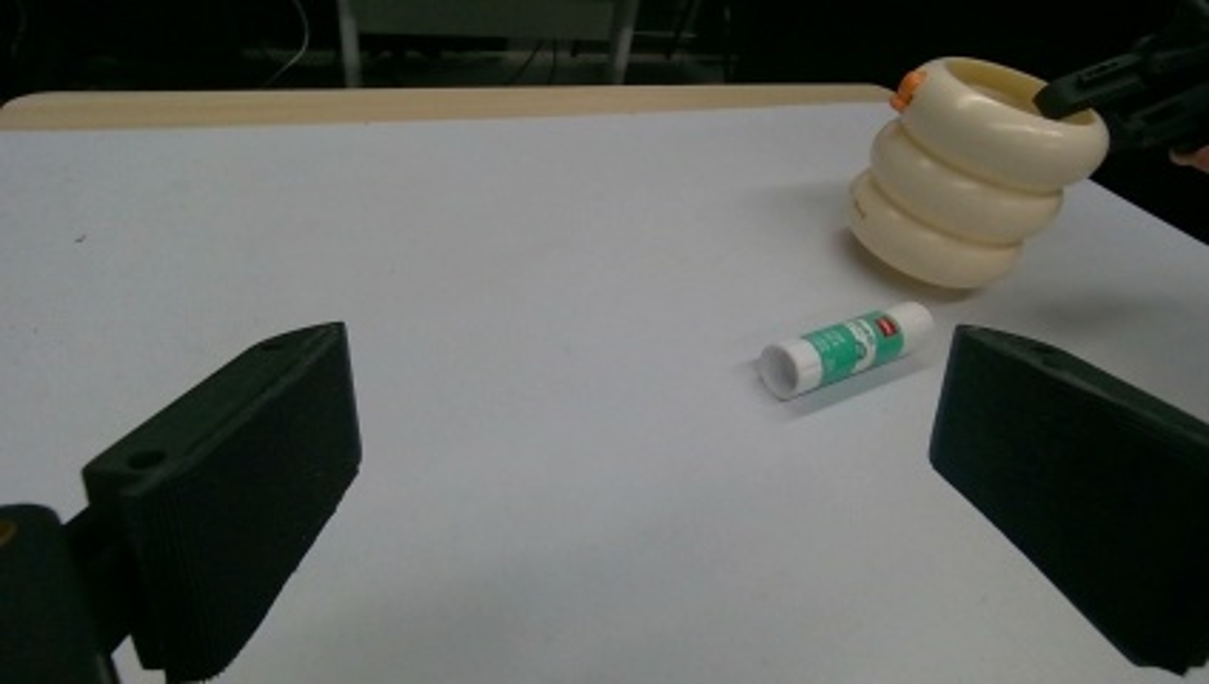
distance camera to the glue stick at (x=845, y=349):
28.4 centimetres
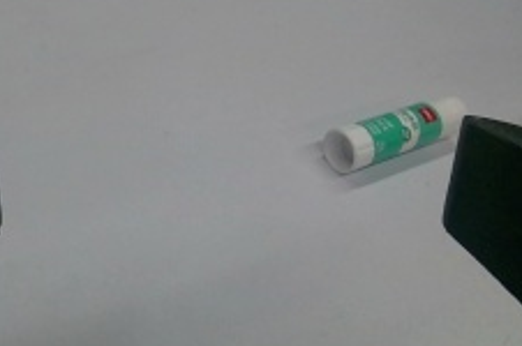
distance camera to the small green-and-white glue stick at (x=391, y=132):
28.0 centimetres
